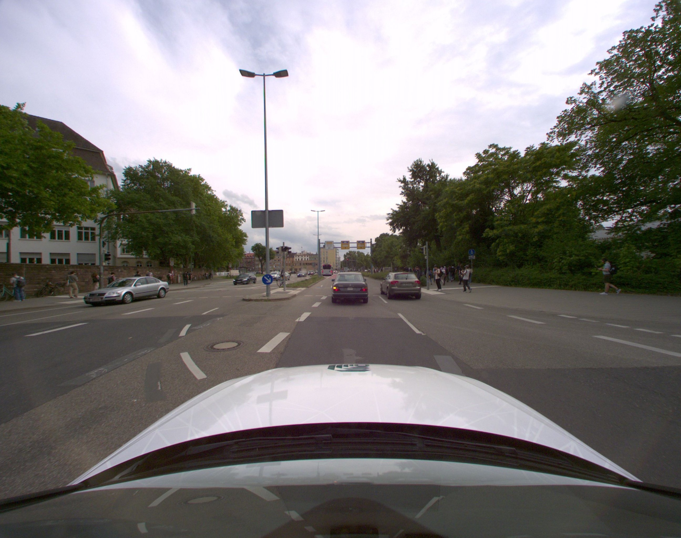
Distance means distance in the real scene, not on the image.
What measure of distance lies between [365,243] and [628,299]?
4303 centimetres

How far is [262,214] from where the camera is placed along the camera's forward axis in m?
14.1

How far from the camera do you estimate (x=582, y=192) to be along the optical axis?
61.7ft

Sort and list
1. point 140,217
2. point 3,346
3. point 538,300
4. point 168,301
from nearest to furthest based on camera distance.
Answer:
point 3,346 < point 538,300 < point 168,301 < point 140,217

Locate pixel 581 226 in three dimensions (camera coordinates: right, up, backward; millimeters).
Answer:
(17557, 3043, -18981)

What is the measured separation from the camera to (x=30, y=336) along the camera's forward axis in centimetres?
626

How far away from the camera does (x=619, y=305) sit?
995 centimetres

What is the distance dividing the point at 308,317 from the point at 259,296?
20.5 feet

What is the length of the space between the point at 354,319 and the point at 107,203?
66.5ft

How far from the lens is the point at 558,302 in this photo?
1083cm

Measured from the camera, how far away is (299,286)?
831 inches

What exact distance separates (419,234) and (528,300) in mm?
31277

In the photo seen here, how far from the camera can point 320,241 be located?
51930 mm

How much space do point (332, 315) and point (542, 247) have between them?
1739cm

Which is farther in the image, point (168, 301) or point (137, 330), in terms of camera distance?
point (168, 301)

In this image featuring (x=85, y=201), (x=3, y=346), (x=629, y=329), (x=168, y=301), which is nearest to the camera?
(x=3, y=346)

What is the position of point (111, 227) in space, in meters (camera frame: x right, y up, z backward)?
(-26.89, 4.53, -29.24)

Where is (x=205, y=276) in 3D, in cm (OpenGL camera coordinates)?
(-2930, -192, -5347)

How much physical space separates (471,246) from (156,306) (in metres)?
29.3

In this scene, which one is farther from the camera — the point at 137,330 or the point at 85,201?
the point at 85,201

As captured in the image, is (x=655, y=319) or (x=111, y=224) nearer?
(x=655, y=319)

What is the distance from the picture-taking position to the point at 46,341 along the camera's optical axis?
5.74 metres

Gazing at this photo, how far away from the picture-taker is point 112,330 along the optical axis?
6.70 m
